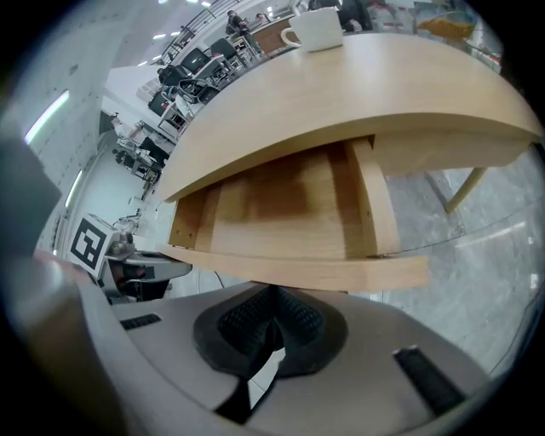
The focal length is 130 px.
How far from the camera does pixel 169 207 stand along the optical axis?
1533 millimetres

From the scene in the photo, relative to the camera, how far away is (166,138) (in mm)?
2588

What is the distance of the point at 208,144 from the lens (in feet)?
0.557

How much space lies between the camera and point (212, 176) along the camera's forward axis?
0.135 meters

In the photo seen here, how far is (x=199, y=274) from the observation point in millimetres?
788

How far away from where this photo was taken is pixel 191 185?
0.153 m

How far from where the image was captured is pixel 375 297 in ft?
1.096

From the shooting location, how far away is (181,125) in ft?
8.409
